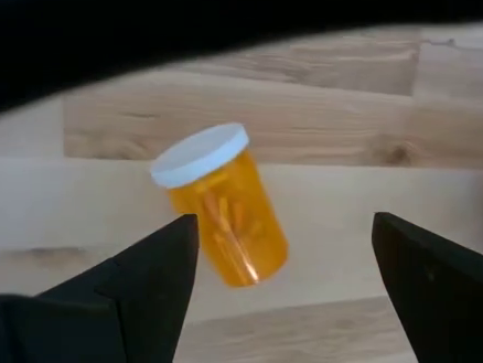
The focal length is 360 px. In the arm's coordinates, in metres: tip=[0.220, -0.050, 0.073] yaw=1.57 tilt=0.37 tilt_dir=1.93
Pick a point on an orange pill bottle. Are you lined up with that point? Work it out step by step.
Orange pill bottle: pixel (204, 169)
Going straight down, the gripper lands at: (246, 192)
Offset right in the picture ~ -0.017 m
Offset up in the picture ~ 0.011 m
Picture right, in the arm's axes = (cos(yaw), sin(yaw)) = (cos(1.57), sin(1.57)) = (0.001, 1.000)
Picture up, in the arm's axes = (-sin(yaw), cos(yaw)) = (-1.000, 0.001)
Move = offset right * picture right + offset up * picture up = -0.017 * (0.001, 1.000) + 0.011 * (-1.000, 0.001) = (-0.011, -0.017) m
Target = tip + move = (0.220, -0.050) + (-0.011, -0.017) = (0.209, -0.067) m
Length of the move = sqrt((-0.011)**2 + (-0.017)**2) = 0.02025 m
Lined up (within 0.02 m)? 0.02025 >= 0.02, so no
